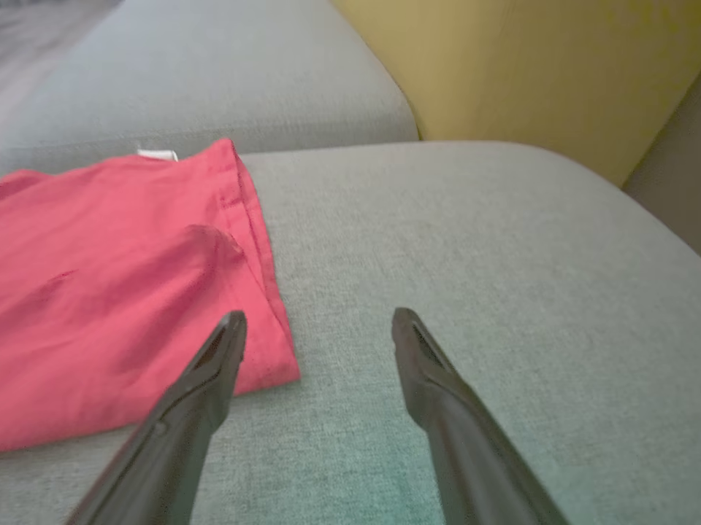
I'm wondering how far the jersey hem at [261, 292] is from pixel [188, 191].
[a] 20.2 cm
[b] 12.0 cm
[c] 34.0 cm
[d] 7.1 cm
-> b
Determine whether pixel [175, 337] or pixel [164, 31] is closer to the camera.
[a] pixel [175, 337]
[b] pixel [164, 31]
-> a
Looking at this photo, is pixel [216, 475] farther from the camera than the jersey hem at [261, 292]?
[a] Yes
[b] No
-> b
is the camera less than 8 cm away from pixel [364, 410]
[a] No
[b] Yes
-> a
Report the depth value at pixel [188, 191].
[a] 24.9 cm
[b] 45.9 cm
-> a
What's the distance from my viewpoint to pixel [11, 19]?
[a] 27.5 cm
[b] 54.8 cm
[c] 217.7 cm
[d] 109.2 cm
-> c
